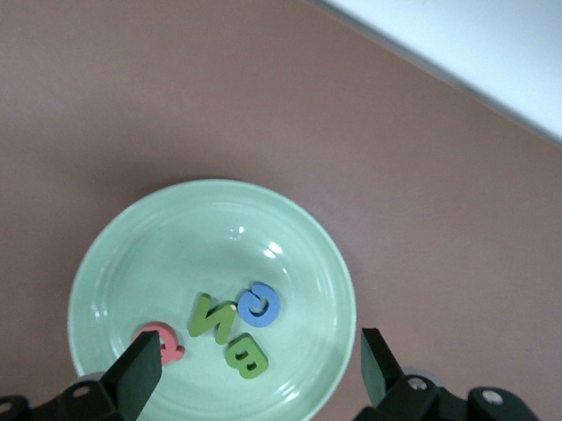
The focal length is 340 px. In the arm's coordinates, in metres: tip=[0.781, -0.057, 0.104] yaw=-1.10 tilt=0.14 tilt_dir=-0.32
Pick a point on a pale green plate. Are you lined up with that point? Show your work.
Pale green plate: pixel (212, 237)
Going straight down, the gripper lands at: (255, 287)
Offset right in the image ≈ -0.032 m
Offset up in the image ≈ 0.040 m
Image right, in the arm's axes = (cos(yaw), sin(yaw)) = (cos(-1.10), sin(-1.10)) = (0.454, -0.891)
Image up, in the arm's axes = (-sin(yaw), cos(yaw)) = (0.891, 0.454)
Move = offset right × image right + offset up × image up = -0.032 × (0.454, -0.891) + 0.040 × (0.891, 0.454) = (0.021, 0.047) m
New position = tip + move = (0.781, -0.057) + (0.021, 0.047) = (0.802, -0.010) m
Length of the move = √(0.021² + 0.047²) = 0.051 m
Lined up (within 0.02 m)? 0.051 ≥ 0.02, so no
